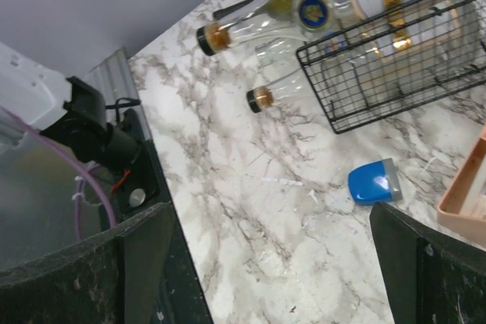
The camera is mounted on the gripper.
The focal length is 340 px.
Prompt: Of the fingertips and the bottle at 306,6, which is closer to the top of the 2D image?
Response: The bottle at 306,6 is closer to the top edge than the fingertips.

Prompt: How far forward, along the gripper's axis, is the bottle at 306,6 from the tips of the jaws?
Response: I'd say 20.1 cm.

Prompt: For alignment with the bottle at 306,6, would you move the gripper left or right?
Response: I'd say right.

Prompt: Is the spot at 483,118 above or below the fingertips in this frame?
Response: In the frame, the spot at 483,118 is above the fingertips.

